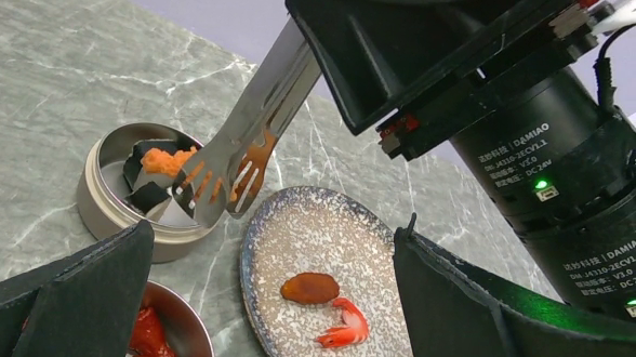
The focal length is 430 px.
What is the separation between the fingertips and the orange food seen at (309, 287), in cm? 26.4 centimeters
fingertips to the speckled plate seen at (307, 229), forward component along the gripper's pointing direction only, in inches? 7.2 inches
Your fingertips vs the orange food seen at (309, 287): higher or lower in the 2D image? higher
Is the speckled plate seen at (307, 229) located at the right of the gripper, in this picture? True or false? true
